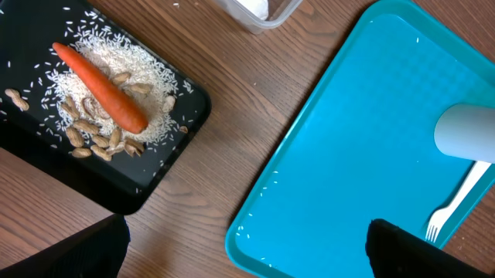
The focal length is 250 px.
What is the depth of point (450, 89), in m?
0.340
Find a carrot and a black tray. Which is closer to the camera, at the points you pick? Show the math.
Carrot: pixel (128, 116), depth: about 27.9 cm
Black tray: pixel (117, 182), depth: about 32.9 cm
Comparison: 27.9 < 32.9
Closer to the camera: carrot
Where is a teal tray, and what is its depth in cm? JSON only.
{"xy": [358, 169], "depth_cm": 35.3}
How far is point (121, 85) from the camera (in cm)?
29.4
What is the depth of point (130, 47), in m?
0.291
